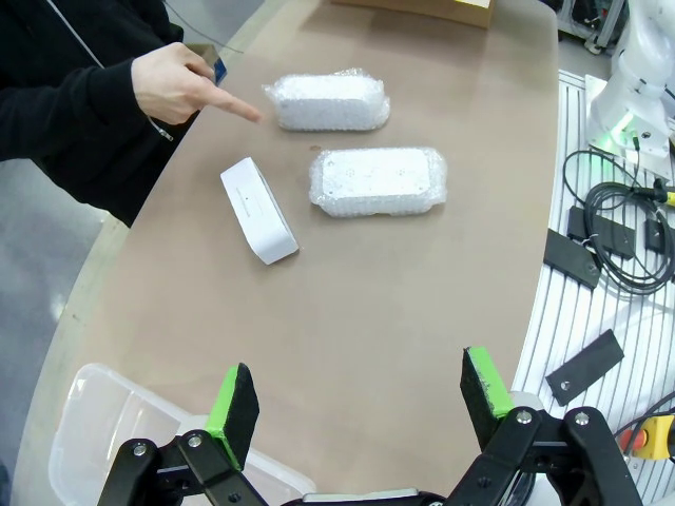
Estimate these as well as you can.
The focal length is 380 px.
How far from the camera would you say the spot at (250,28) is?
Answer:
The camera is 83.8 inches from the spot at (250,28).
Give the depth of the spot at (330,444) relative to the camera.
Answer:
Somewhere near 16.4 inches.
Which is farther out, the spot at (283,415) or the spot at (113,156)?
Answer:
The spot at (113,156) lies farther out.
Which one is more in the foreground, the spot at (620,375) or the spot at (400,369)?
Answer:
The spot at (400,369) is closer to the camera.
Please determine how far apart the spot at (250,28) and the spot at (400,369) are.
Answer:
About 95.6 inches.
